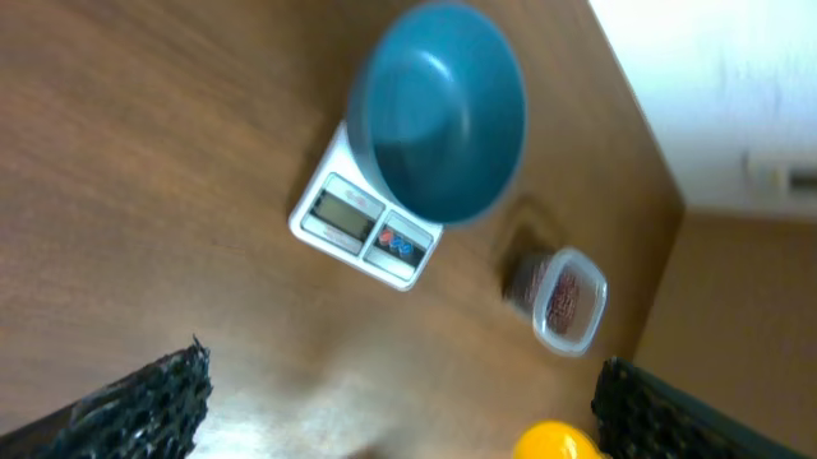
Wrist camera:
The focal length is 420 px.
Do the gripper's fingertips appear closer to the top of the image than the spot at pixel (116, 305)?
No.
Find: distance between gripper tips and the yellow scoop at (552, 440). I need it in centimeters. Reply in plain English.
Right now, the yellow scoop at (552, 440) is 30.3 cm from the gripper tips.
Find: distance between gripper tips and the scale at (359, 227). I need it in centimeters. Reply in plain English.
Right now, the scale at (359, 227) is 29.2 cm from the gripper tips.
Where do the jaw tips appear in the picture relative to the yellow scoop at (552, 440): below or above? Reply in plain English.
The jaw tips appear above the yellow scoop at (552, 440) in the picture.
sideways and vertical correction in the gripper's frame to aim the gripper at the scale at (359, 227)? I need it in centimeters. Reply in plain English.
In the gripper frame, pointing the fingers straight at the scale at (359, 227) calls for a shift of 4.6 cm to the left and 9.4 cm down.
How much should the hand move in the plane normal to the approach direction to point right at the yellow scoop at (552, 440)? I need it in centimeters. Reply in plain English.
In gripper coordinates, pointing the fingers straight at the yellow scoop at (552, 440) calls for a shift of 11.7 cm to the right and 23.2 cm down.
